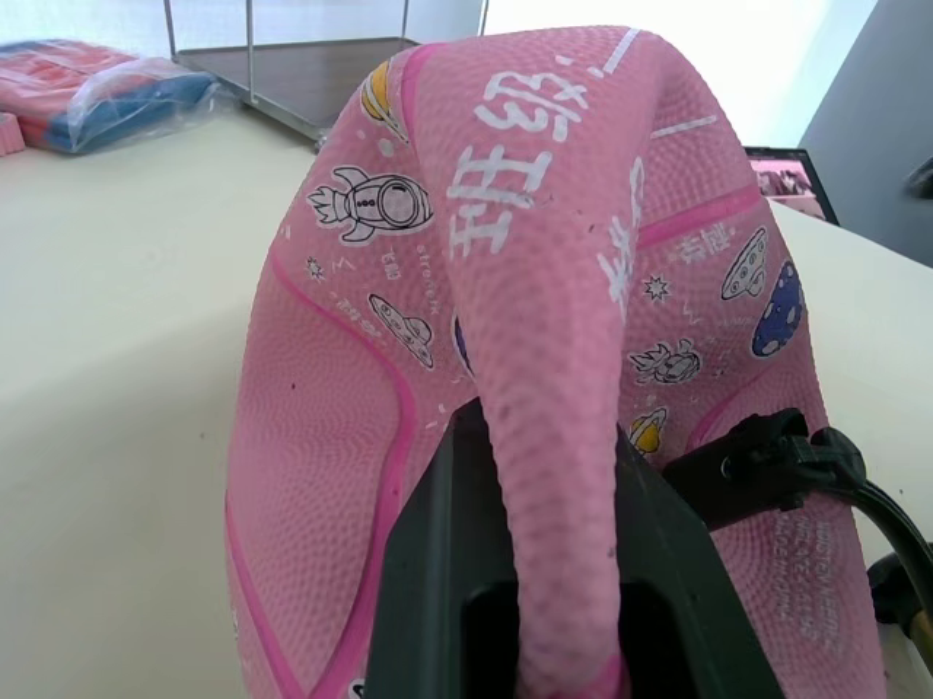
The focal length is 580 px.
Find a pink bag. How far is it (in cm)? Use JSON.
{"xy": [529, 226], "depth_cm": 6.2}
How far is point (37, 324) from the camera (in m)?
0.236
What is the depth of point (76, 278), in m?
0.262
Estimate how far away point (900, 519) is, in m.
0.128
